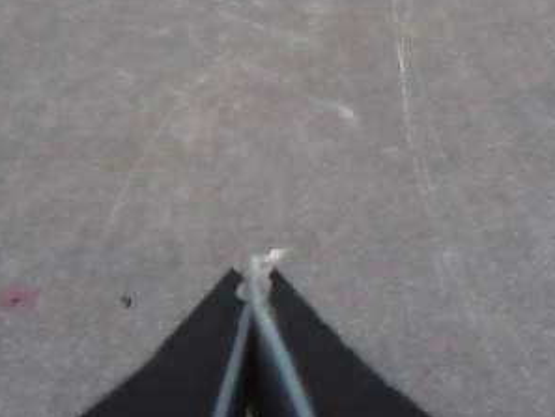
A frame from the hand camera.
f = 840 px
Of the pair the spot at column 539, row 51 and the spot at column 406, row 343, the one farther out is the spot at column 539, row 51.
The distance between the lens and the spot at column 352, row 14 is 0.47 m.
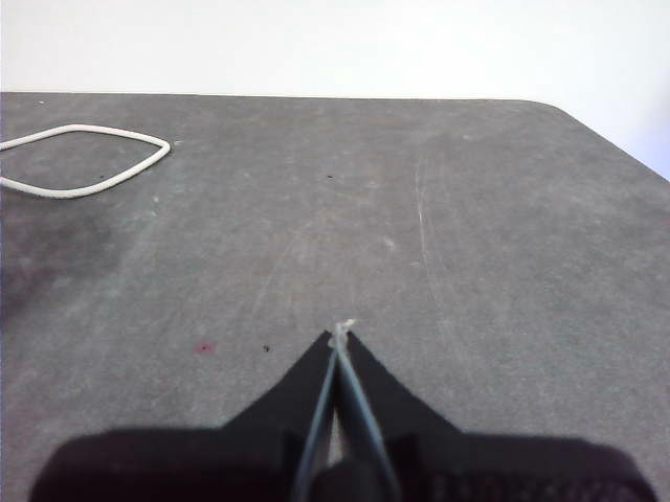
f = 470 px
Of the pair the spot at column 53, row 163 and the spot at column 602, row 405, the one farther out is the spot at column 53, row 163.
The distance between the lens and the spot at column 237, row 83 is 0.70 m.
